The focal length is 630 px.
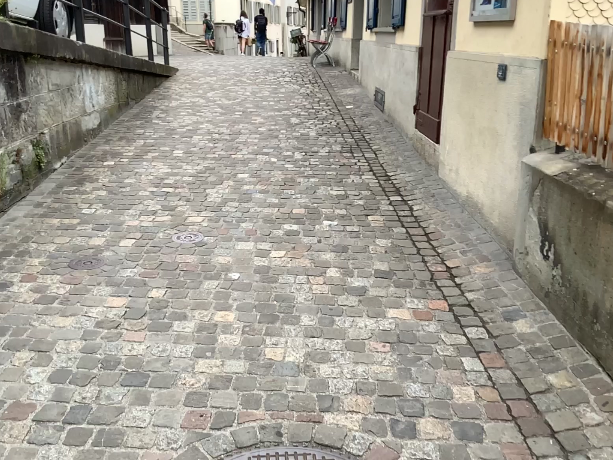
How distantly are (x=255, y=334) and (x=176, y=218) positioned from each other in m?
1.55

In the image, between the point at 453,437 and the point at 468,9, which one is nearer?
the point at 453,437

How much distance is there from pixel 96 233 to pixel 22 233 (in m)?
0.43

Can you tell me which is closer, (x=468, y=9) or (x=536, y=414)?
(x=536, y=414)

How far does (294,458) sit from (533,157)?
183 centimetres

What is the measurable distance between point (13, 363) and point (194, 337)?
2.31 feet

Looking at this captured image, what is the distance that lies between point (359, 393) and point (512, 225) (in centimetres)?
146

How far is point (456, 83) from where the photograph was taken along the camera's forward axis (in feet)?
14.4

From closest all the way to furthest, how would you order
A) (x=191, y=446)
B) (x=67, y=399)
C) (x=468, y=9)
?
(x=191, y=446), (x=67, y=399), (x=468, y=9)

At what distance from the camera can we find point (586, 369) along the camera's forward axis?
246 centimetres

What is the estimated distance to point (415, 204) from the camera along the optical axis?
4.42 m

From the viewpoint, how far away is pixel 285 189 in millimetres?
4719

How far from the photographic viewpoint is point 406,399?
2.33 metres

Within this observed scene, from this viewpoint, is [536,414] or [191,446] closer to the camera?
[191,446]

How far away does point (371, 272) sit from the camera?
338 centimetres

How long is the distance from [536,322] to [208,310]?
1.48 metres

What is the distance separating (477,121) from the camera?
392cm

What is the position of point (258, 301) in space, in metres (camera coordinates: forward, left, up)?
(3.02, 0.23, -0.35)

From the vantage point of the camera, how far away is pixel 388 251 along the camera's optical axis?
144 inches

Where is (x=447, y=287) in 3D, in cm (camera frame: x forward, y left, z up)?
(322, -72, -29)

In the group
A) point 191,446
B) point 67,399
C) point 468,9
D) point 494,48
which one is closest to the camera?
point 191,446

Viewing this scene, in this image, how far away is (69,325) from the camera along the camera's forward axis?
274 centimetres

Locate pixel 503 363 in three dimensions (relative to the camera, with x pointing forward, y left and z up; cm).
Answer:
(255, -80, -54)
